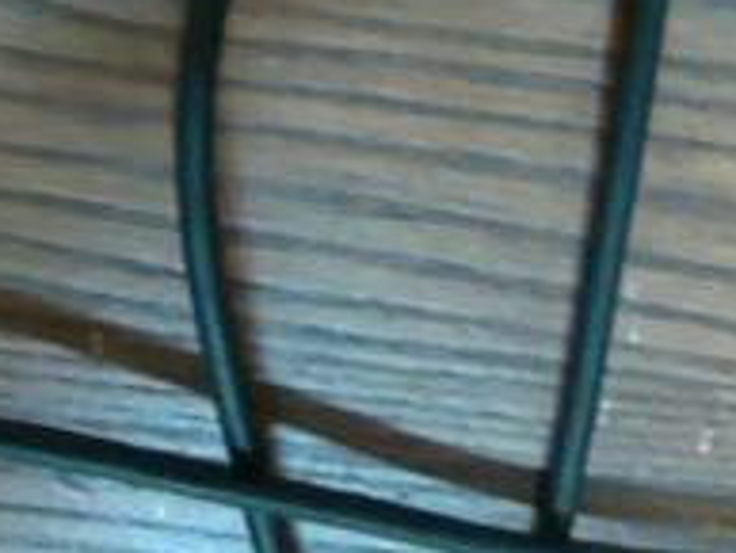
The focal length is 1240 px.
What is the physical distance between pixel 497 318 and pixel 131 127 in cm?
4.6

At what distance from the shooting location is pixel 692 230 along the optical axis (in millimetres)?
138

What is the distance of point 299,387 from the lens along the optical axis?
143 millimetres

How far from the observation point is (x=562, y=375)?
14.3 centimetres

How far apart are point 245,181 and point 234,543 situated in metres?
0.045

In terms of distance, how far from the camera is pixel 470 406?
144mm

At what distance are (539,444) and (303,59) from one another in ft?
0.174

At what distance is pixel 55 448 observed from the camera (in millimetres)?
133

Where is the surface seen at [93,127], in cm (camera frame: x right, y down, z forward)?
(-2.9, -1.6, 13.2)

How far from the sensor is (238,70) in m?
0.130

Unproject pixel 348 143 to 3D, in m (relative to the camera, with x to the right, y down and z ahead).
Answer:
(-0.002, -0.014, 0.133)

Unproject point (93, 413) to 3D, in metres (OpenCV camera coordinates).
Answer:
(-0.032, 0.016, 0.144)

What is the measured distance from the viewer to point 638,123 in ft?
0.430

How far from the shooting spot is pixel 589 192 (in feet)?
0.445

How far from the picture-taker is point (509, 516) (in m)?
0.150

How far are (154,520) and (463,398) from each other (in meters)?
0.040
